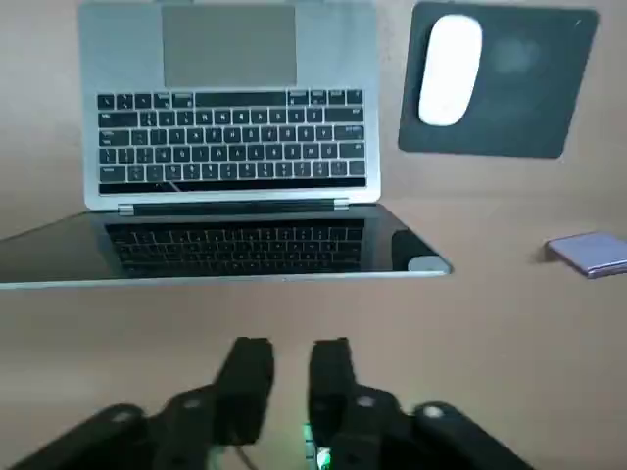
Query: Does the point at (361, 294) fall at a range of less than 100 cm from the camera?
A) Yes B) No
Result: A
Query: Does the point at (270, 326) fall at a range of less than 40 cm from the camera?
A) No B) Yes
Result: A
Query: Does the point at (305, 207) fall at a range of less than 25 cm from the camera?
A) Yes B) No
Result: B
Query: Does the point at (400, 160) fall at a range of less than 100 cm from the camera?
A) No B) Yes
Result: B
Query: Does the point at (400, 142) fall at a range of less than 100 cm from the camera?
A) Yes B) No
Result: A
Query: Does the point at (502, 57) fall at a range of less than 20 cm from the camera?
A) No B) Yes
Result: A
